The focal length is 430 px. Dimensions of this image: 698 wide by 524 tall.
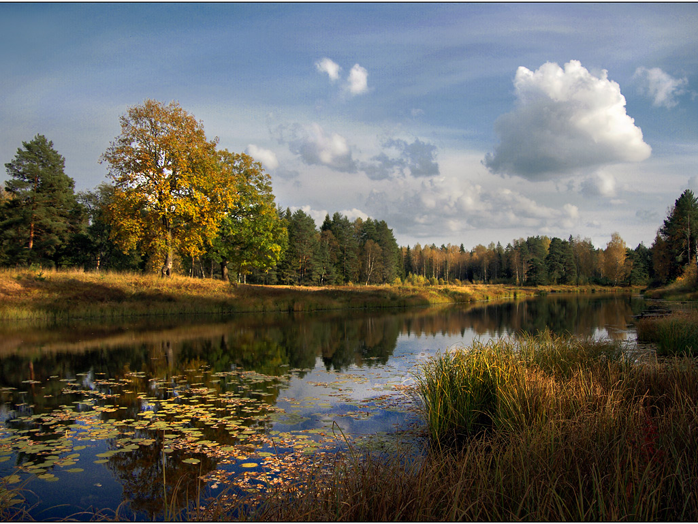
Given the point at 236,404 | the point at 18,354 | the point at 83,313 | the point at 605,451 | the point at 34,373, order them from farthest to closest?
the point at 83,313 → the point at 18,354 → the point at 34,373 → the point at 236,404 → the point at 605,451

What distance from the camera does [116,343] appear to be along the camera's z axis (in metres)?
17.1

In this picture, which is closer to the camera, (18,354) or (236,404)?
(236,404)

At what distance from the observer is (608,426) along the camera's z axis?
4.76m

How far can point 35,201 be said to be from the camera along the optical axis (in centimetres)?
4013

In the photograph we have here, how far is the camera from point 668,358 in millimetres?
9534

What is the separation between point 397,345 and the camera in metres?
17.5

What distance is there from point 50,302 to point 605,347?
91.0 ft

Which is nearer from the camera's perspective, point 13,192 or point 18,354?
point 18,354

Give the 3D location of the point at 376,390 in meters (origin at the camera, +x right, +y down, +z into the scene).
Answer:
(0.66, 3.04, 10.05)

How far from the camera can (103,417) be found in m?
8.02

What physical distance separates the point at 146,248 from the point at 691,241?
5671 centimetres

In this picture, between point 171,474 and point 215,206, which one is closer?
point 171,474

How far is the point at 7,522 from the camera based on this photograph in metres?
3.94

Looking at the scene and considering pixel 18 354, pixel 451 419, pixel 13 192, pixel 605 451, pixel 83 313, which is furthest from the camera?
pixel 13 192

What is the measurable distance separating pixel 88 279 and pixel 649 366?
31198 millimetres

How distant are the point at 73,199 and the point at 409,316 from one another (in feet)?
124

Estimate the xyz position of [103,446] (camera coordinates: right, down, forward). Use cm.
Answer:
(-373, 281, 657)

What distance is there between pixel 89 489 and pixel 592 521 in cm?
551

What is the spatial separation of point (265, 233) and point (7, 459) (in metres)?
31.2

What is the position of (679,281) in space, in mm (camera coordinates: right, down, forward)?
(36162, 2169, 45725)

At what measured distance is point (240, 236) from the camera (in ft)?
121

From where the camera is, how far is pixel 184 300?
1185 inches
